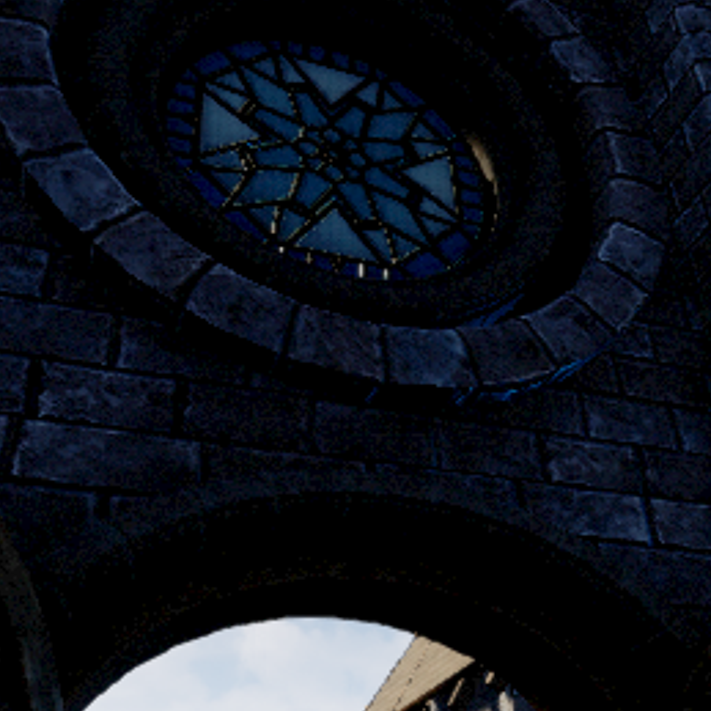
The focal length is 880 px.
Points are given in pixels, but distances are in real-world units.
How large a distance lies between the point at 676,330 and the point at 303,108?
5.59 feet

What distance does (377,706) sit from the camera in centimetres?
1959

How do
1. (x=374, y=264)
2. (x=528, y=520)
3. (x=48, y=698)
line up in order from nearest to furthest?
1. (x=48, y=698)
2. (x=528, y=520)
3. (x=374, y=264)

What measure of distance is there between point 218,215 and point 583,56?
190cm

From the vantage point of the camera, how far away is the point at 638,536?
8.76 ft

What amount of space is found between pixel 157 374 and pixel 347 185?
135cm

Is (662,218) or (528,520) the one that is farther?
(662,218)

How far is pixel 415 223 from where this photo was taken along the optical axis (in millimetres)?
3490

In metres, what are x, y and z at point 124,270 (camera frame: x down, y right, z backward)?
(-0.22, -0.63, -2.48)

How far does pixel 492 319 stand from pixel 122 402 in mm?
1420

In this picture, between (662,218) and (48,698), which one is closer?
(48,698)

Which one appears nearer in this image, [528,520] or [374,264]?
[528,520]

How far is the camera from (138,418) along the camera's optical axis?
7.72 feet

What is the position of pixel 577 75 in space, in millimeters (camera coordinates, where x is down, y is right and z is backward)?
(-1161, 949, -3843)

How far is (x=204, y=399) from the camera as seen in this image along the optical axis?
246 centimetres

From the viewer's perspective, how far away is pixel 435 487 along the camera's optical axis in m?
2.37

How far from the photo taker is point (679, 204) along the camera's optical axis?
366cm

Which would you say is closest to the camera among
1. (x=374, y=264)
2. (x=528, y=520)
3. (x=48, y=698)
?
(x=48, y=698)

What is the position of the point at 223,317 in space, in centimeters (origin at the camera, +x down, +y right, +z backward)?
(-9, -36, -249)

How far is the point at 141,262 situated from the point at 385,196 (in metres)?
1.29

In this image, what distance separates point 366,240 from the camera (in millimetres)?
3348

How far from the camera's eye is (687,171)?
3.64 m

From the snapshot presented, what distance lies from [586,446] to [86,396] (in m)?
1.54
